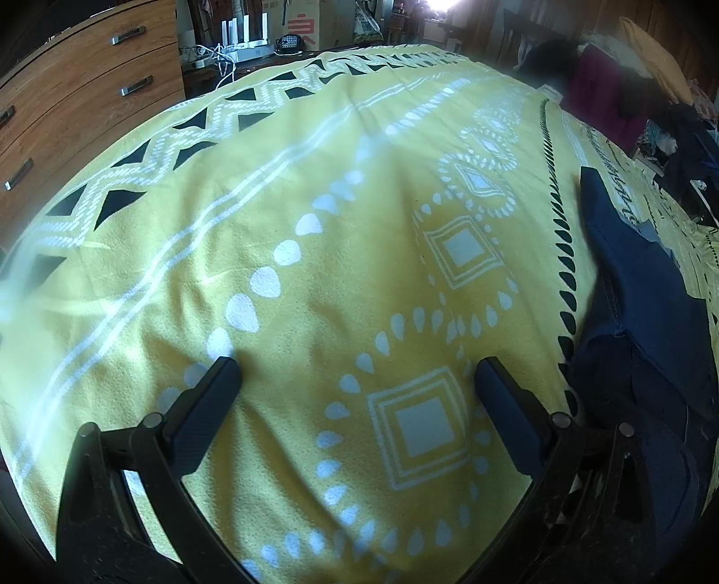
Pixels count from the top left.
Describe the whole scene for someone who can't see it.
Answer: A black gripper hovers over a yellow patterned cover with white and black shapes, and a dark blue piece of cloth lies on the right. A wooden chest of drawers stands at the upper left, with a white device with antennas and a cardboard box near it. More fabric is piled up in the background at the upper right.
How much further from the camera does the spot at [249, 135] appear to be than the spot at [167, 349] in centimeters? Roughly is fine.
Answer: 9
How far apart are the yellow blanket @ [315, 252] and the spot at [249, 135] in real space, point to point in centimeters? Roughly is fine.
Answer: 14
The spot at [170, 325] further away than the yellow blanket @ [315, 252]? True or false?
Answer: false
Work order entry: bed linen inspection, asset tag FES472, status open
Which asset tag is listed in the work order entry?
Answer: The asset tag listed is FES472.
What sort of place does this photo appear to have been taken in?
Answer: It appears to be a cluttered bedroom, seen from just above a bed.
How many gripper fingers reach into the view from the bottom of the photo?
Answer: Two fingers
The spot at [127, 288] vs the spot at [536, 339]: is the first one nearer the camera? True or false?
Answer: true
